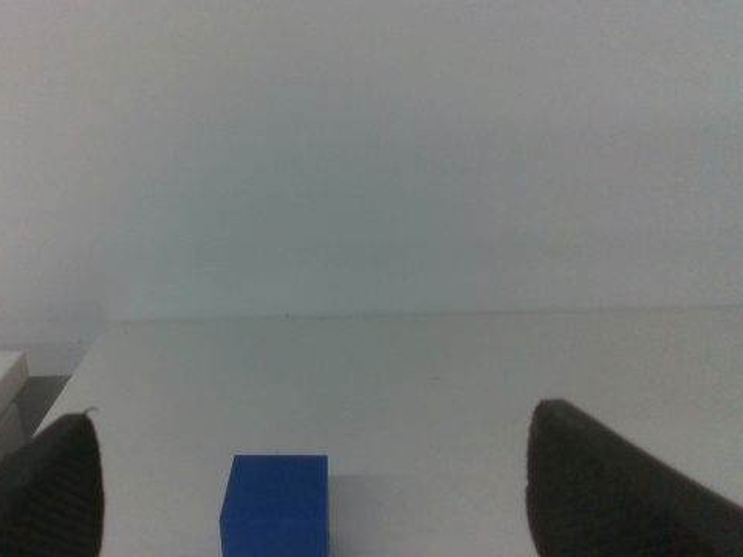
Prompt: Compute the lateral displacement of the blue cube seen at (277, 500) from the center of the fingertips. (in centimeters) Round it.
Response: left: 1 cm

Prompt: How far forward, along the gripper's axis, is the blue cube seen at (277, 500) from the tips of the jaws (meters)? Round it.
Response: 0.18 m

